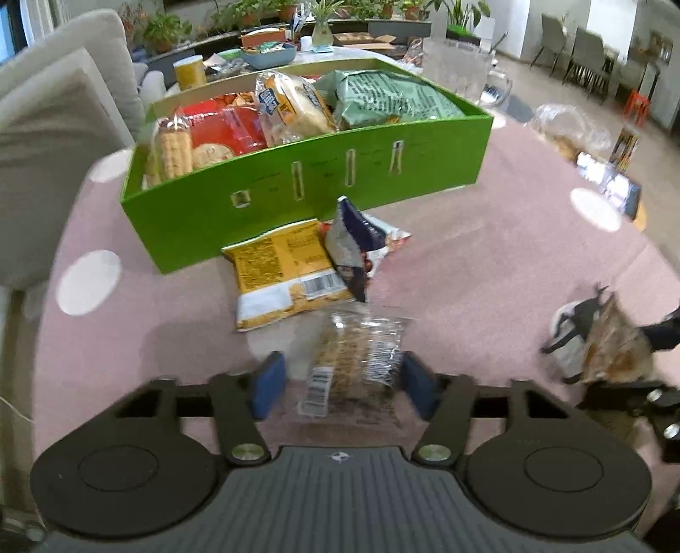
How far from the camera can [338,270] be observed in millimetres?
190

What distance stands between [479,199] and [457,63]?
18.0cm

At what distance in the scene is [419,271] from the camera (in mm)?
200

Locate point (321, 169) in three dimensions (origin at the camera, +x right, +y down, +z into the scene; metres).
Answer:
(-0.012, -0.075, 0.194)

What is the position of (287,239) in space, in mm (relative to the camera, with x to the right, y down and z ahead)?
(-33, -30, 198)

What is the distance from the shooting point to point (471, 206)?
0.791 feet

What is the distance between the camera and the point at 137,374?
0.158m

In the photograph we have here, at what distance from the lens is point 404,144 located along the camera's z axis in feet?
0.665

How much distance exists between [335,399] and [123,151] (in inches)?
16.48

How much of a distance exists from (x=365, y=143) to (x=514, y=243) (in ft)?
0.438

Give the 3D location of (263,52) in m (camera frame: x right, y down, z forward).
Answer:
(-0.246, -0.756, 0.801)

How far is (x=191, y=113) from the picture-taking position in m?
0.240

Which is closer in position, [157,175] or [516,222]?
[157,175]

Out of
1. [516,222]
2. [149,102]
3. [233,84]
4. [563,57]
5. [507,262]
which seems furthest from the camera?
[563,57]

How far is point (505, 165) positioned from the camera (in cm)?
28.6

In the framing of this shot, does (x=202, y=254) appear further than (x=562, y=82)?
No

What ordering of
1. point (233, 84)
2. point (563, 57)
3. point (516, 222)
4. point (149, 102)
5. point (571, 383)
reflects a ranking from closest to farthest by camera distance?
1. point (571, 383)
2. point (516, 222)
3. point (233, 84)
4. point (149, 102)
5. point (563, 57)

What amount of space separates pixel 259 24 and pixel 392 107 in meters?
2.284

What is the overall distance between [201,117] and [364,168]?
16.5 centimetres

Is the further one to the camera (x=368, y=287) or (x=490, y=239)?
(x=490, y=239)

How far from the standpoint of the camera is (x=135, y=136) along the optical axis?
1.617ft

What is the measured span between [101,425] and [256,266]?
138mm

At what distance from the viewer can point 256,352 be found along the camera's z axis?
6.64 inches
